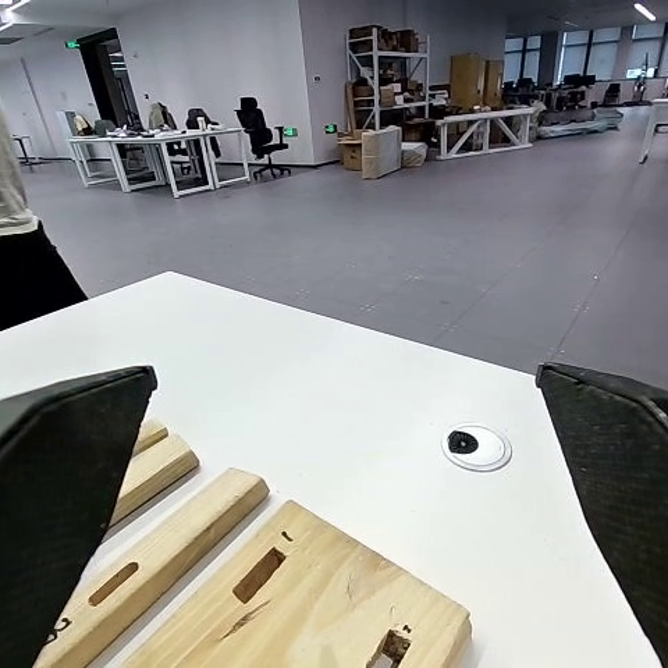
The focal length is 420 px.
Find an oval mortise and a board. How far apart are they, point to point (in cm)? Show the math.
Oval mortise: at (128, 571), depth ≈ 28.0 cm
Board: at (103, 606), depth ≈ 25.6 cm
Gap in the image plane ≈ 0.9 cm
Depth gap = 28.0 − 25.6 = 2.4 cm
Distance = √(gap in the image plane² + depth gap²) = √(0.9² + 2.4²) = 2.6 cm
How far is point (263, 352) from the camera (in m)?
0.548
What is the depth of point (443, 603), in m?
0.235
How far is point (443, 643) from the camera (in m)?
0.218
